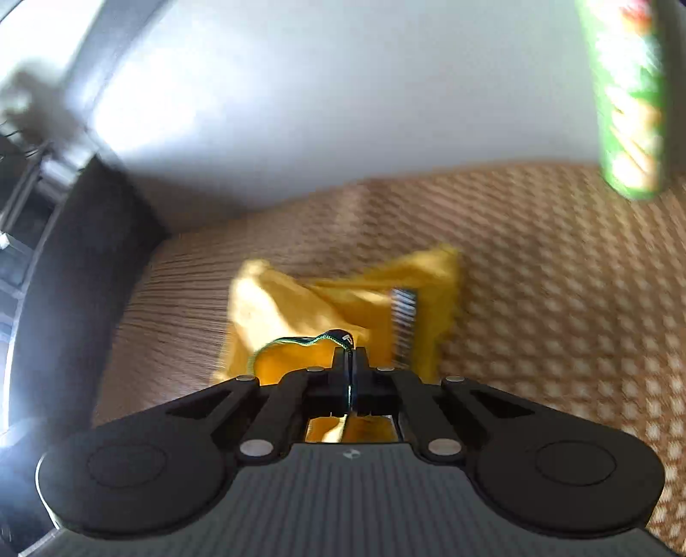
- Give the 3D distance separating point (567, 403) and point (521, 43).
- About 275mm
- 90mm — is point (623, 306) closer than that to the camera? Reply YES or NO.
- NO
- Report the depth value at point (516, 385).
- About 166mm
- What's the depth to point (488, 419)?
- About 65mm
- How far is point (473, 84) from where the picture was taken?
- About 229mm
